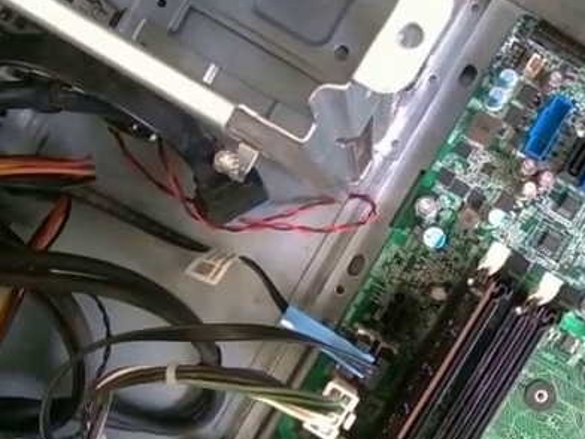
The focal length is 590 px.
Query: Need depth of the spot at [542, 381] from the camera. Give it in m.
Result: Roughly 0.209 metres from the viewpoint.
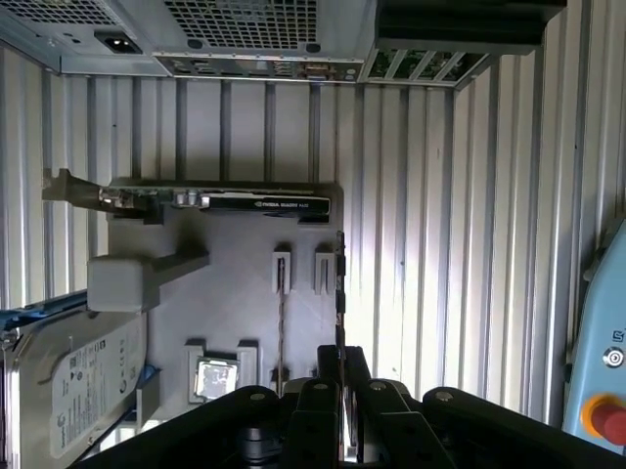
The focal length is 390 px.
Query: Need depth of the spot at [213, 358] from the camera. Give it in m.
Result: Roughly 0.335 metres from the viewpoint.
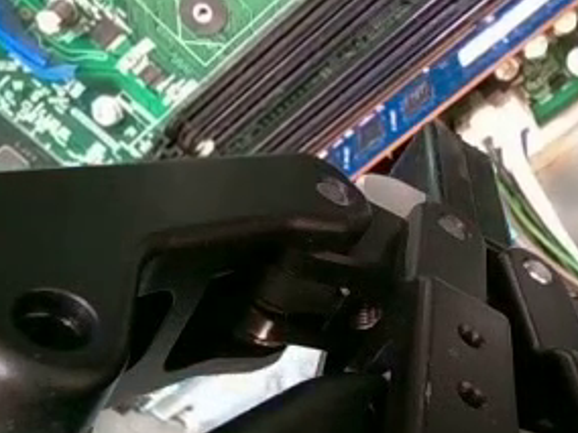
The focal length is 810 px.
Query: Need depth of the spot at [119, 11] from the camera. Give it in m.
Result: Roughly 0.210 metres from the viewpoint.
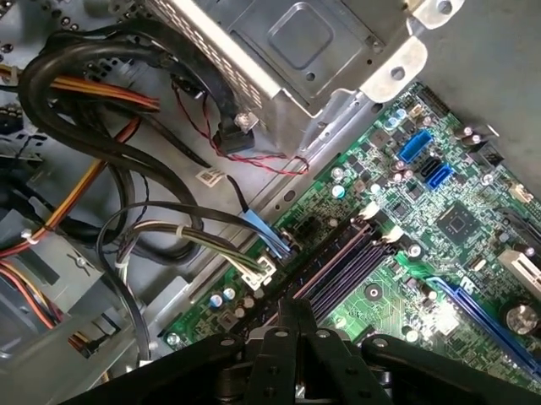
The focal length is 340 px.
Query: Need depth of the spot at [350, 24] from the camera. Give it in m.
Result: Roughly 0.226 metres from the viewpoint.
